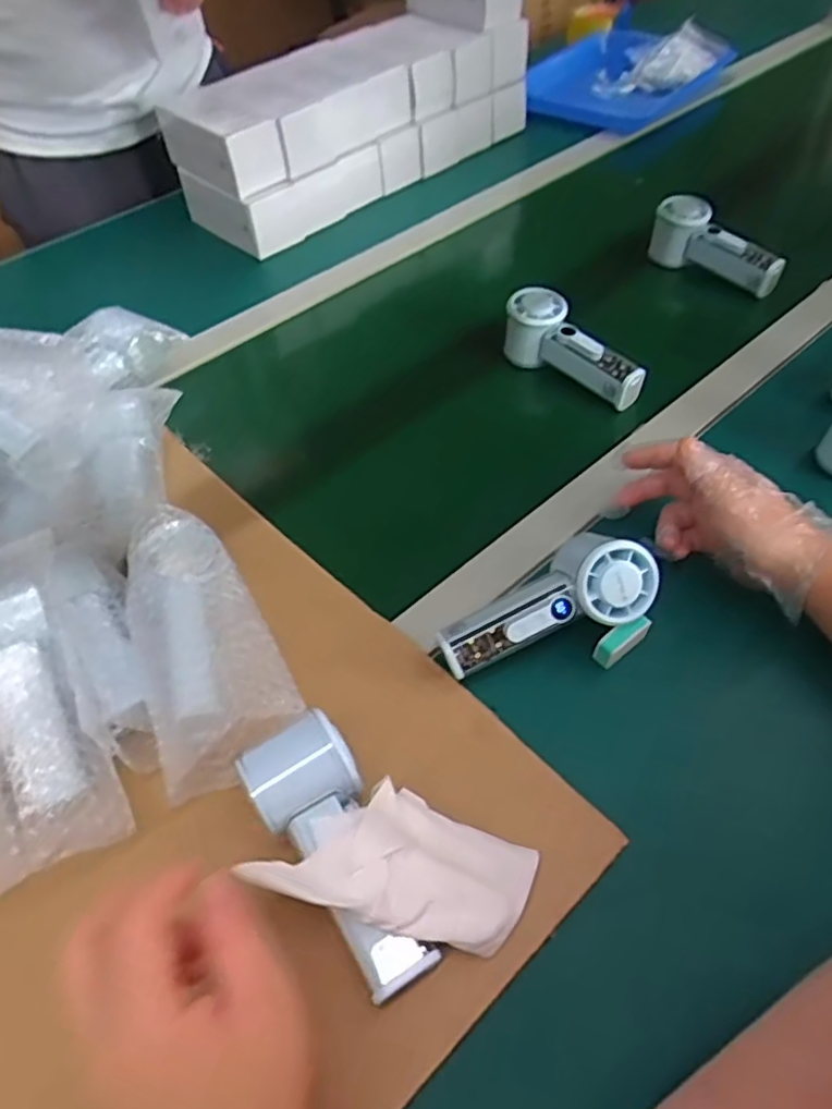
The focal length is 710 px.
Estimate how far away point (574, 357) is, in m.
0.677
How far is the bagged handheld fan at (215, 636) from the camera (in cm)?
47.4
